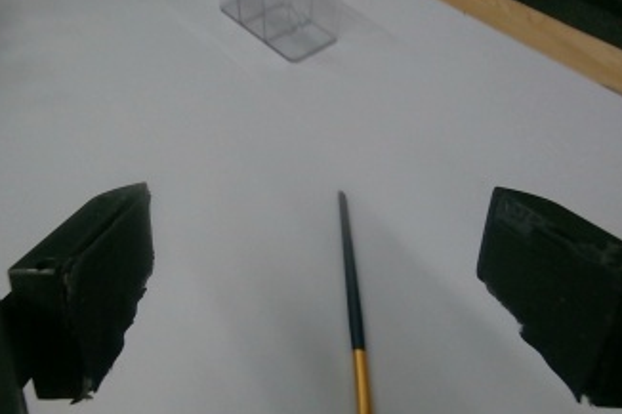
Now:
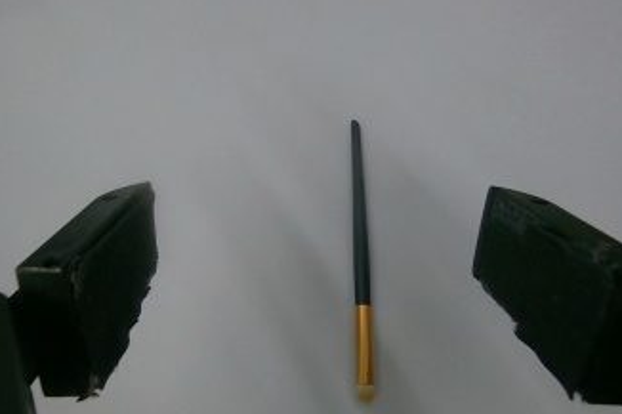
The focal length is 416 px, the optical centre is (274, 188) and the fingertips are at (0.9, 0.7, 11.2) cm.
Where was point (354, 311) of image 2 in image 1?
[351, 356]
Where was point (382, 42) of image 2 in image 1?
[361, 129]
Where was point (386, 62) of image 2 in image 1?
[365, 144]
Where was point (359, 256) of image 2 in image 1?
[352, 304]
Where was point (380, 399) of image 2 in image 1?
out of view
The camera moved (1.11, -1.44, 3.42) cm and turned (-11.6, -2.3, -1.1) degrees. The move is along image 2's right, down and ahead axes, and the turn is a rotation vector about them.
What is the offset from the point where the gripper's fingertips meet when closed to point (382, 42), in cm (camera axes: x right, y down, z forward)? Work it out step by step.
Same point in image 1: (361, 129)
Lens distortion: small
Corrected for the turn = (361, 129) rotated by (11.6, 2.3, 1.1) degrees = (386, 40)
Parallax in x = 386 − 382 = 4 px, too small to triangulate
Depth ≈ 28.0 cm
Right of the camera = (x − centre x) × depth ÷ focal length = (382 − 274) × 28.0 ÷ 416 = 7.3 cm
Down from the camera = (y − centre y) × depth ÷ focal length = (42 − 188) × 28.0 ÷ 416 = -9.8 cm
Offset = (right, down, depth) − fingertips = (7.3, -9.8, 28.0) − (0.9, 0.7, 11.2) = (6.4, -10.5, 16.8) cm
Between the fingers? no
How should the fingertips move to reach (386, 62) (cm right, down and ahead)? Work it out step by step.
Same point in image 1: (365, 144)
Lens distortion: small
Corrected for the turn = (365, 144) rotated by (11.6, 2.3, 1.1) degrees = (389, 57)
Parallax in y = 57 − 62 = -5 px, too small to triangulate
Depth ≈ 27.3 cm
Right of the camera = (x − centre x) × depth ÷ focal length = (386 − 274) × 27.3 ÷ 416 = 7.3 cm
Down from the camera = (y − centre y) × depth ÷ focal length = (62 − 188) × 27.3 ÷ 416 = -8.3 cm
Offset = (right, down, depth) − fingertips = (7.3, -8.3, 27.3) − (0.9, 0.7, 11.2) = (6.4, -9.0, 16.1) cm
Between the fingers? no
